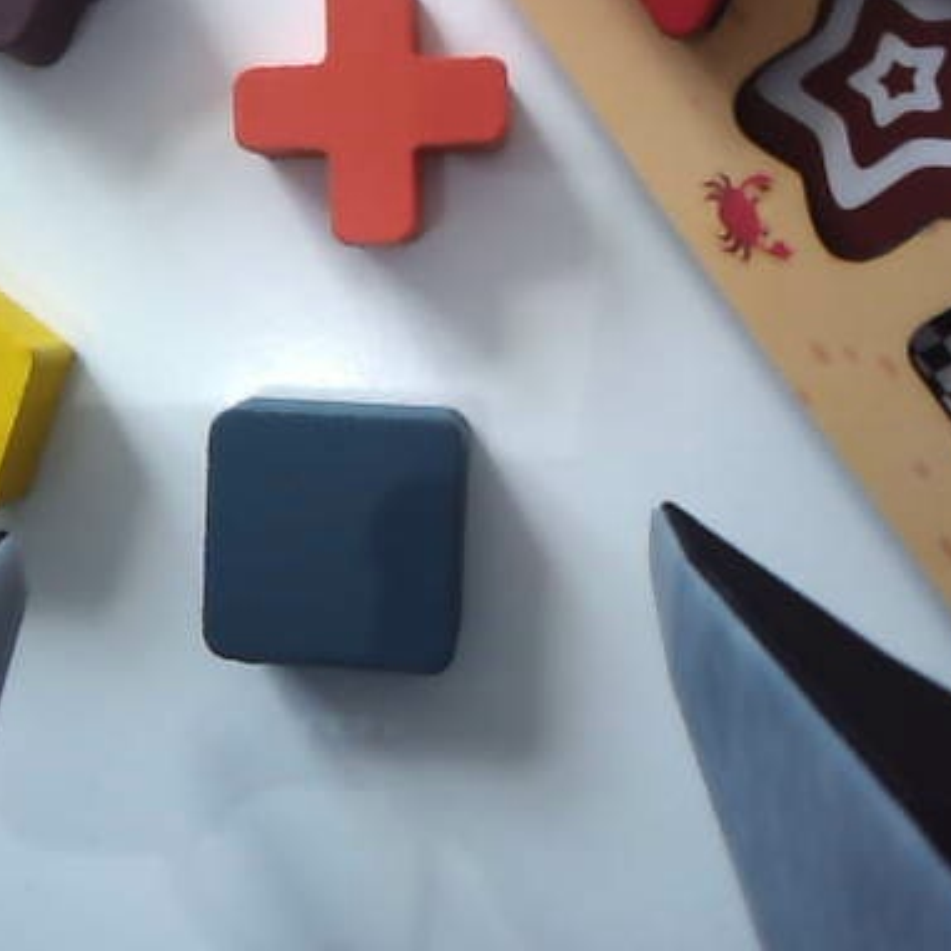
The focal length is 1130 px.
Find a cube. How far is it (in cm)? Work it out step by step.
Position in the image: (338, 500)
Edges: (327, 667), (342, 403)
Apparent size = √((342 − 327)² + (667 − 403)²) = 264 px
Physical size ≈ 3.6 cm
Distance from the camera = focal length × physical size / apparent size = 1130 × 3.6 / 264 = 15.4 cm
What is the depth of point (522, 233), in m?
0.160
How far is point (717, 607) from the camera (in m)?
0.096
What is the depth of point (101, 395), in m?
0.170
